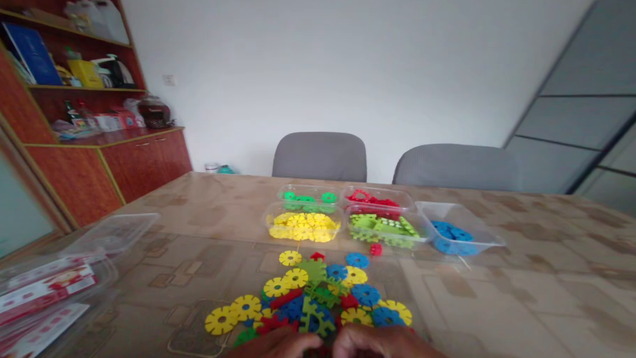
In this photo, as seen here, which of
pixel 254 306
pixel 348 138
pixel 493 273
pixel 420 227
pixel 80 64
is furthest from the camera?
pixel 80 64

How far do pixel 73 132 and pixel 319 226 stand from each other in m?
1.606

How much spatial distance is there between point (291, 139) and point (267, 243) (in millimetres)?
681

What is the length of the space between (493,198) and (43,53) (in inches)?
78.50

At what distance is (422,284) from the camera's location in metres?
0.369

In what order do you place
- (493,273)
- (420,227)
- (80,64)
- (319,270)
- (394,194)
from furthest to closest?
(80,64) > (394,194) > (420,227) > (493,273) > (319,270)

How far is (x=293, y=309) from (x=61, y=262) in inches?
15.70

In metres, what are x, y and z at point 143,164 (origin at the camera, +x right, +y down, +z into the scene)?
(-1.114, -0.120, 1.302)

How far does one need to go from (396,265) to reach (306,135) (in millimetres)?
749

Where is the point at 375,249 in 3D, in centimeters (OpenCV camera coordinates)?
(10.3, 17.4, 42.4)

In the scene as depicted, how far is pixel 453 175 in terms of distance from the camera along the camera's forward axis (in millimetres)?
790

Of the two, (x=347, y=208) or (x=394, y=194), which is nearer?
(x=347, y=208)

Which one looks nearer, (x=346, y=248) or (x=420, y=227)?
(x=346, y=248)

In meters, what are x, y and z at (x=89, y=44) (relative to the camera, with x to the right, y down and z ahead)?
(-1.290, -1.010, 1.125)

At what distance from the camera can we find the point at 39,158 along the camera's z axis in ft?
3.550

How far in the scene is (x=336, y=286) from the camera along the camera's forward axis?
338 mm

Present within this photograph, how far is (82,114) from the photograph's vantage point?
121.6 cm

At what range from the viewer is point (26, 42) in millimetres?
855

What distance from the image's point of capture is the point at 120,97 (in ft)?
4.668

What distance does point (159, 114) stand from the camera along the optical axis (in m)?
1.496

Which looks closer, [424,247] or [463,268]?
[463,268]

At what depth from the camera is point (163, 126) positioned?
157.5cm

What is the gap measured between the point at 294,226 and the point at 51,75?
60.12 inches
